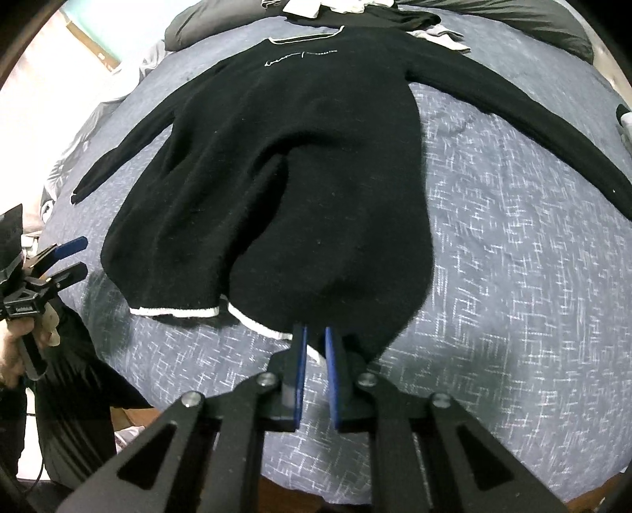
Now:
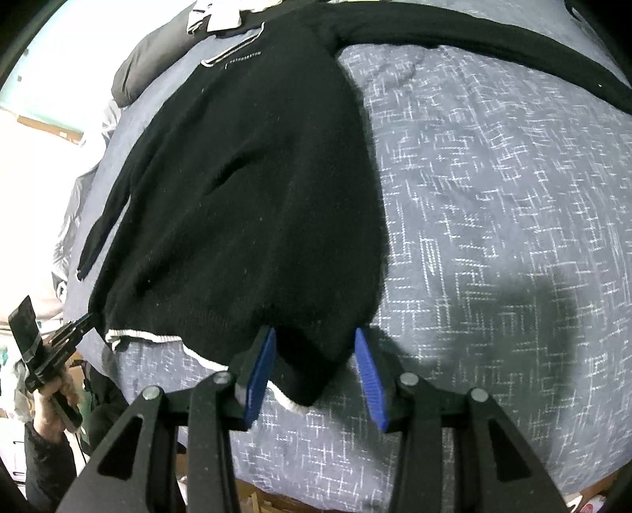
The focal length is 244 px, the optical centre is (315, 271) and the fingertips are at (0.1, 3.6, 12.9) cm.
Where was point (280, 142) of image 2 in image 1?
[346, 140]
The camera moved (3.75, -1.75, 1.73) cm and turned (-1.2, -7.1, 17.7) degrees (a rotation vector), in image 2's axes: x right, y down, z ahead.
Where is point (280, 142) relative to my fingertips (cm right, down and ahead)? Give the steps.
Same point in image 1: (346, 140)
Lens distortion: large, but it has little effect on this depth
With the camera's turn undone = (346, 140) rotated by (1.2, 7.1, -17.7) degrees = (334, 124)
Shift in x = 334 - 280 = 54 px
Pixels from centre = 334 - 315 = 19 px
Depth = (focal length × move right - pixels from centre × move ahead) / shift = (244 × 3.75 - 19 × 1.73) / 54 = (915 - 32.87) / 54 = 882.13 / 54 = 16.3 cm
Right of the camera ≈ -2.6 cm
Down from the camera ≈ -9.7 cm
Offset = (right, down, depth) - fingertips = (-2.6, -9.7, 16.3) - (0.1, 3.6, 12.9) = (-2.7, -13.3, 3.4) cm
Is that point where the fingertips would close? no
